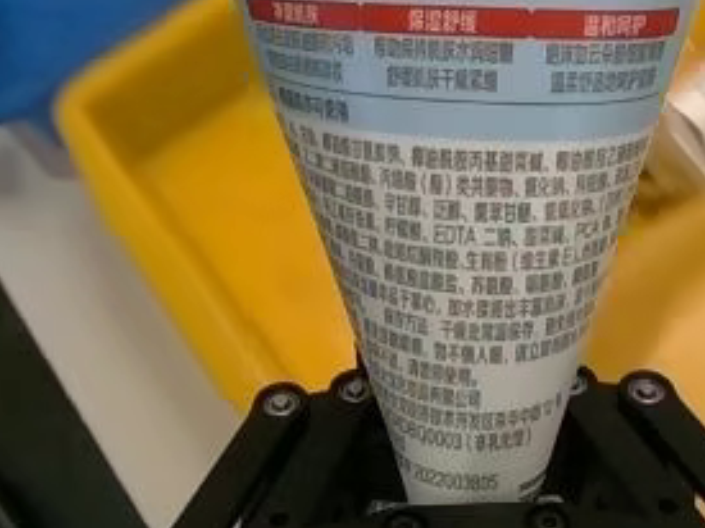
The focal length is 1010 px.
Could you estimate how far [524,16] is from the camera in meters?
0.101

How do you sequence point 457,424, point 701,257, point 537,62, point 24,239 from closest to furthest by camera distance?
1. point 537,62
2. point 457,424
3. point 701,257
4. point 24,239

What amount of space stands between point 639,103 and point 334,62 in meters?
0.035

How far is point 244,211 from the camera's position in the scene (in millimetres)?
422

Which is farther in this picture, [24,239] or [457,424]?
[24,239]

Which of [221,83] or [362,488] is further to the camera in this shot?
[221,83]

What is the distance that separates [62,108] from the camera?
37.0 cm

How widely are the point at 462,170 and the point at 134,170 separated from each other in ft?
1.070

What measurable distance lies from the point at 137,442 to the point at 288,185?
0.119 m

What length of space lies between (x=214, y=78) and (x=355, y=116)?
305mm

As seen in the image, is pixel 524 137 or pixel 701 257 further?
pixel 701 257

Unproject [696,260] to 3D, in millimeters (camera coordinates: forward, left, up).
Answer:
(365, -127, 2)

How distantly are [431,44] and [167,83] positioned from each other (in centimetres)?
30.2

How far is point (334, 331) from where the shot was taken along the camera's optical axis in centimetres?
40.6

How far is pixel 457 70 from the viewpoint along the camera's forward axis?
103 millimetres

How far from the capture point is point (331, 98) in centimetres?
11.2

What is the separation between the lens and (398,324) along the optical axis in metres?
0.126

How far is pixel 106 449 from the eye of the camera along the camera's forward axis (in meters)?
0.412

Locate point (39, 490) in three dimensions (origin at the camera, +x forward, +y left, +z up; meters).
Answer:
(1.166, 0.347, -0.251)

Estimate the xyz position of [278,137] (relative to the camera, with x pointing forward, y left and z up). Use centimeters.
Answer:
(42.7, 3.1, 5.4)

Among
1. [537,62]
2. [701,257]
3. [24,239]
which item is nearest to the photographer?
[537,62]

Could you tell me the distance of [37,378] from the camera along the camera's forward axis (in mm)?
1194

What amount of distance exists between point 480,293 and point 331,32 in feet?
0.113
